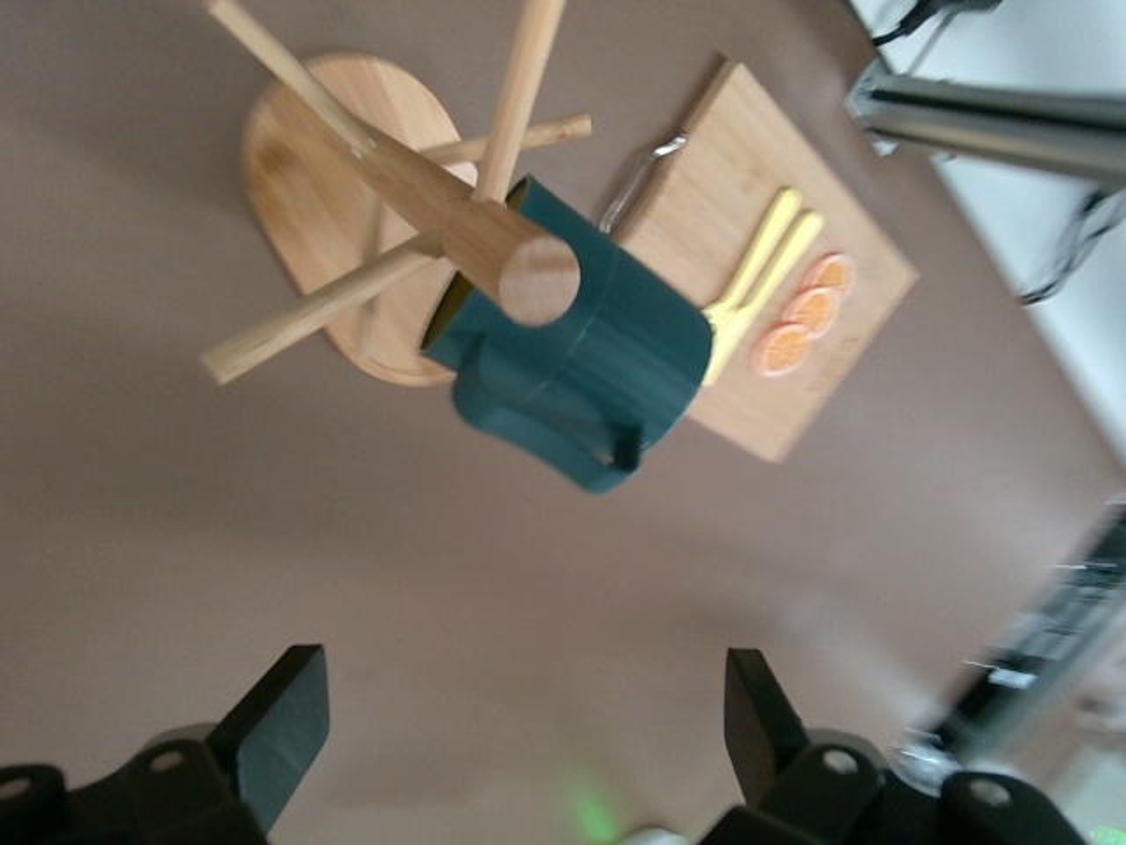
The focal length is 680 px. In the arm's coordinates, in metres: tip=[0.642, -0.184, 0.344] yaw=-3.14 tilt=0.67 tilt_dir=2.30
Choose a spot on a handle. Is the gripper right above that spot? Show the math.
Handle: at (482, 405)
Going straight down, the gripper lands at: (289, 272)
Offset right in the picture ~ 0.031 m
Offset up in the picture ~ 0.021 m, ignoring height (the point only appears below the landing spot because of the viewpoint)
Picture right, in the arm's axes = (cos(yaw), sin(yaw)) = (cos(-3.14), sin(-3.14)) = (-1.000, -0.002)
Picture up, in the arm's axes = (-sin(yaw), cos(yaw)) = (0.002, -1.000)
Move = offset right * picture right + offset up * picture up = 0.031 * (-1.000, -0.002) + 0.021 * (0.002, -1.000) = (-0.031, -0.021) m
New position = tip + move = (0.642, -0.184) + (-0.031, -0.021) = (0.611, -0.205) m
Distance to move = sqrt((-0.031)**2 + (-0.021)**2) = 0.037 m
Lined up (within 0.02 m)? 0.037 >= 0.02, so no
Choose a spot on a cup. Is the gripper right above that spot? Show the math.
Cup: at (584, 388)
Going straight down, the gripper lands at: (289, 272)
Offset right in the picture ~ 0.066 m
Offset up in the picture ~ 0.023 m, ignoring height (the point only appears below the landing spot because of the viewpoint)
Picture right, in the arm's axes = (cos(yaw), sin(yaw)) = (cos(-3.14), sin(-3.14)) = (-1.000, -0.002)
Picture up, in the arm's axes = (-sin(yaw), cos(yaw)) = (0.002, -1.000)
Move = offset right * picture right + offset up * picture up = 0.066 * (-1.000, -0.002) + 0.023 * (0.002, -1.000) = (-0.066, -0.023) m
New position = tip + move = (0.642, -0.184) + (-0.066, -0.023) = (0.576, -0.207) m
Distance to move = sqrt((-0.066)**2 + (-0.023)**2) = 0.070 m
Lined up (within 0.02 m)? 0.070 >= 0.02, so no
